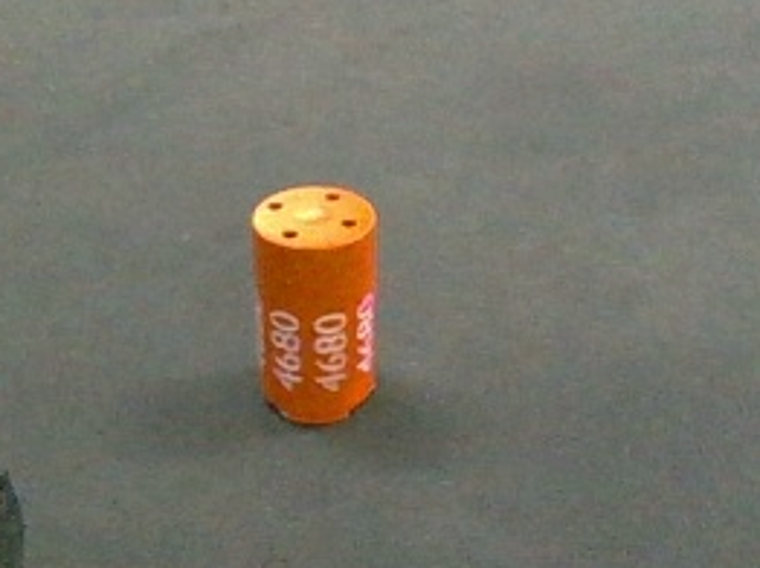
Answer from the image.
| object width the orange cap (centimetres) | 4.3 |
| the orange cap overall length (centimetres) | 9.1 |
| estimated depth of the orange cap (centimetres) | 41.4 |
